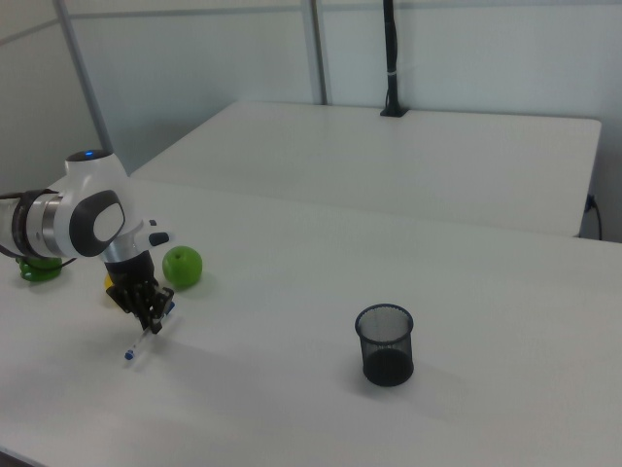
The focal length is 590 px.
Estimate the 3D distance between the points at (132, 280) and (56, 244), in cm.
17.8
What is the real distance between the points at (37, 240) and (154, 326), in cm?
30.2
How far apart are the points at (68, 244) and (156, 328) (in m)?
0.297
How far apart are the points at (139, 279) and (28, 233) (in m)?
0.208
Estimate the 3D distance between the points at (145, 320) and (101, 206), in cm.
30.3
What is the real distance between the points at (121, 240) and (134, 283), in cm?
8.9
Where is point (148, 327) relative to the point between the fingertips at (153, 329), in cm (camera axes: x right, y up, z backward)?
-0.9, 0.4, 0.1
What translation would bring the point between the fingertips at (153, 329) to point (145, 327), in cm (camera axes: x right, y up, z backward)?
-1.2, 0.5, 0.9
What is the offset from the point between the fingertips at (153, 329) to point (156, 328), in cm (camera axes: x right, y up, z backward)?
1.2, 0.5, 1.8
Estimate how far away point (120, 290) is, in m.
1.068
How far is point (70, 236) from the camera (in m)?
0.833
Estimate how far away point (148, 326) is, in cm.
110.0
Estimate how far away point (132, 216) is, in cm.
96.0
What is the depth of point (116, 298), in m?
1.071
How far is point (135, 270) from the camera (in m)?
0.994
